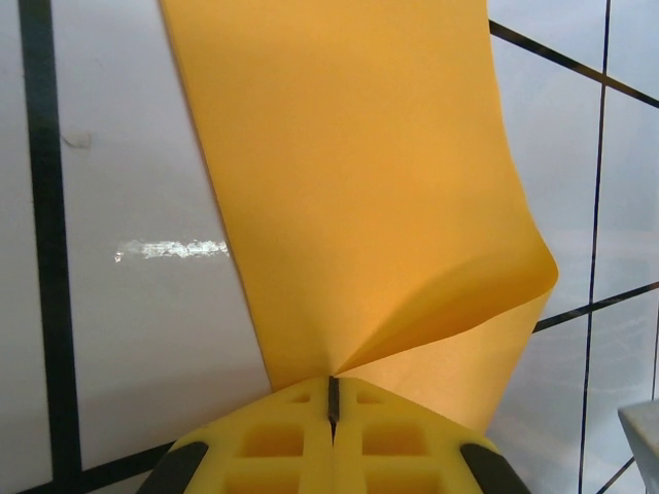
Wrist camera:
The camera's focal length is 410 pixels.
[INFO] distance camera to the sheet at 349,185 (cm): 9.5
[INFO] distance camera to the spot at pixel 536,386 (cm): 15.8
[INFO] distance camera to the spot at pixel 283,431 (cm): 7.1
